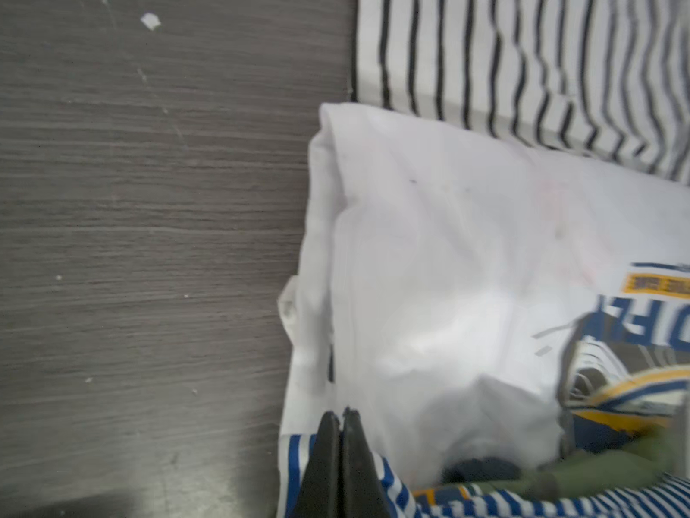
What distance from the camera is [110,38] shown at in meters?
0.133

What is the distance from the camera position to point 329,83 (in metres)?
0.150

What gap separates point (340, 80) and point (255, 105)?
45 millimetres

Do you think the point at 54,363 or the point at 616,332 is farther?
the point at 616,332

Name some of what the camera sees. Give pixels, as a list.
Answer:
- white printed T-shirt (441, 269)

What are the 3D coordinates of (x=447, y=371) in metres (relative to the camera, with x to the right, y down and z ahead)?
(0.053, 0.053, 0.146)

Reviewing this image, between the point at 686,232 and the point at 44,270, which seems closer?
the point at 44,270

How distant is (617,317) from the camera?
0.525 feet

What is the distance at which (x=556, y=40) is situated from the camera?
6.48 inches

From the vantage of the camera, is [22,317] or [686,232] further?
[686,232]

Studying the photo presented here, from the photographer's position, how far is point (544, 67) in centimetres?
16.2

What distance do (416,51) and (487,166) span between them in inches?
2.68

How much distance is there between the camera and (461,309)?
0.138 m

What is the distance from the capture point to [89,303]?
0.135 m

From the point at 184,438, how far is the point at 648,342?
0.849 feet

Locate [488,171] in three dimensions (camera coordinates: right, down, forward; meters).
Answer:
(0.070, -0.040, 0.139)

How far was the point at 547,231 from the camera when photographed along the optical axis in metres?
0.143

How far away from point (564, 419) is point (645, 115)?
0.181 metres
